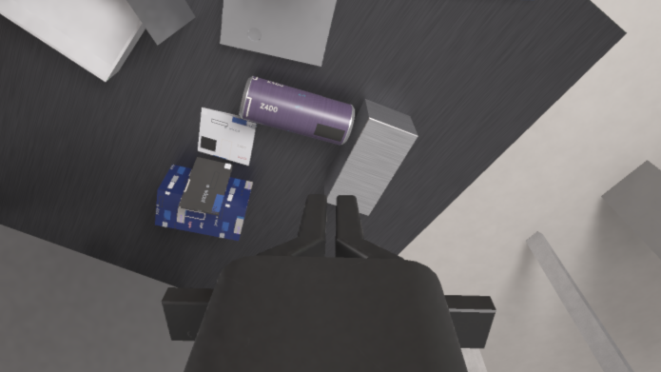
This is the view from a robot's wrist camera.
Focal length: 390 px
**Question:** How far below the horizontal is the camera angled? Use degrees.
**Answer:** 53 deg

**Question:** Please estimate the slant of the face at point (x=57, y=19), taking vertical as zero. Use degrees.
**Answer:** 90 deg

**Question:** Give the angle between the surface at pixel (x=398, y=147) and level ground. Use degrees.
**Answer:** 0 deg

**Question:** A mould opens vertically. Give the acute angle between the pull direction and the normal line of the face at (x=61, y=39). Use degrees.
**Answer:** 89 deg

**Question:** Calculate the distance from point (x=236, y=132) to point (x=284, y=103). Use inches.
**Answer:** 4 inches

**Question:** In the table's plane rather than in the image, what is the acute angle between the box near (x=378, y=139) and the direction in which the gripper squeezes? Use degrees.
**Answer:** 68 deg

